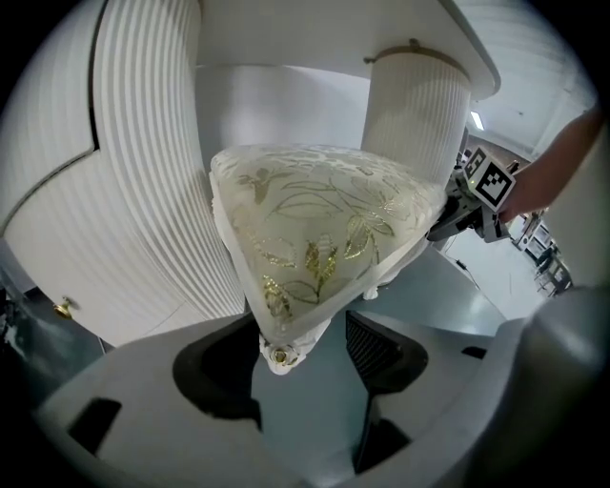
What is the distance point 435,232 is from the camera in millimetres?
228

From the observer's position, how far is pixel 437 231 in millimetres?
226
